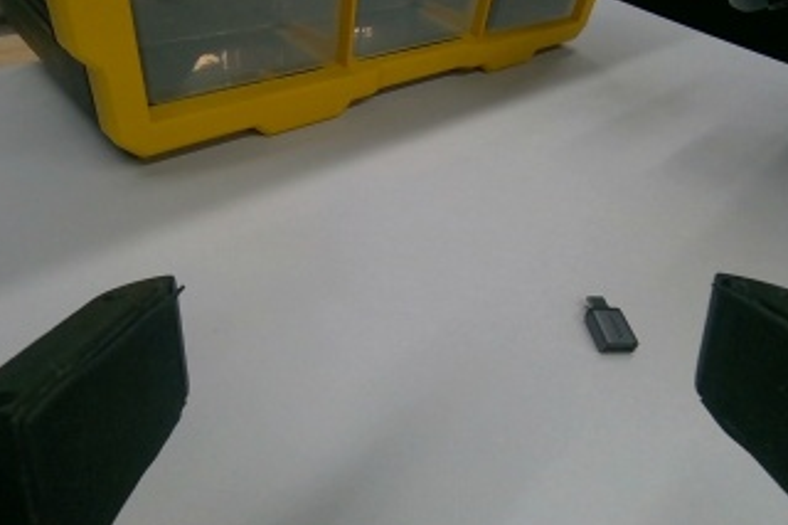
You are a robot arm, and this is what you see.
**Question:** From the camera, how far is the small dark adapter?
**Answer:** about 0.21 metres

